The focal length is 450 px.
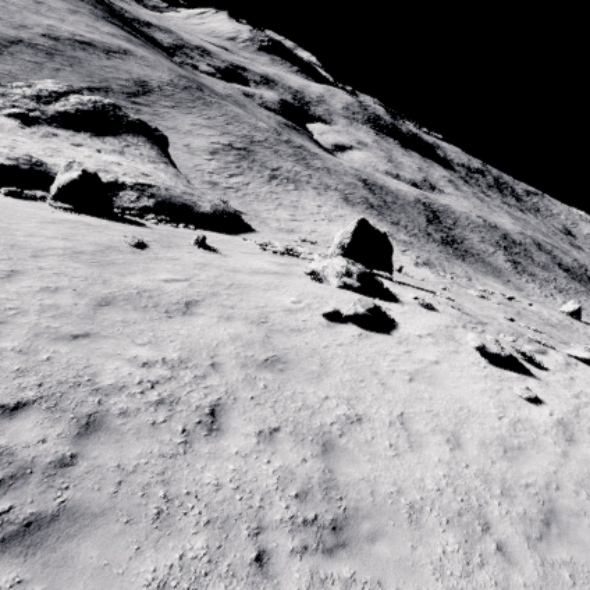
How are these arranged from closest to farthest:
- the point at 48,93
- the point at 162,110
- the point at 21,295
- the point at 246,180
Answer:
1. the point at 21,295
2. the point at 48,93
3. the point at 246,180
4. the point at 162,110

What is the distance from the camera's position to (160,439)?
6895 mm

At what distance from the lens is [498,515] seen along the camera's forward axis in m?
8.12

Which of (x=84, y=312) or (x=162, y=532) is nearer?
(x=162, y=532)

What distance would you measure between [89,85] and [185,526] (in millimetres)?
68687

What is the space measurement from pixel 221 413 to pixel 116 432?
193 cm

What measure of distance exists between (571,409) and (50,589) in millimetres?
12134

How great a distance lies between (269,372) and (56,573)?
5.65 m

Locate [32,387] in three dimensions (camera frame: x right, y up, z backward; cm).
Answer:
(-414, -145, -671)

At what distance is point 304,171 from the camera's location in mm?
71020

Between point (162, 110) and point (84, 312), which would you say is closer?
point (84, 312)

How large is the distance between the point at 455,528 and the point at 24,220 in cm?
1439

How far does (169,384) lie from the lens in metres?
8.12

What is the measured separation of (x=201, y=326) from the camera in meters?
10.6

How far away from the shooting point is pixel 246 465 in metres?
7.12

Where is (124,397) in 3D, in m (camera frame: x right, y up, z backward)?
(-2.90, -1.73, -7.35)

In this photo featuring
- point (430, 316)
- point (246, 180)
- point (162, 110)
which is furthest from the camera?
point (162, 110)

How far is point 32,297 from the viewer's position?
29.7 ft

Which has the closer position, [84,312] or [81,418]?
[81,418]

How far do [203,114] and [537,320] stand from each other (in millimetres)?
60775

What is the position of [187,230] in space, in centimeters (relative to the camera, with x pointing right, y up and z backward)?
(-579, 345, -2323)

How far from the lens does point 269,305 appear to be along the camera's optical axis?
515 inches

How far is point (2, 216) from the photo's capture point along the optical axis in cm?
1347
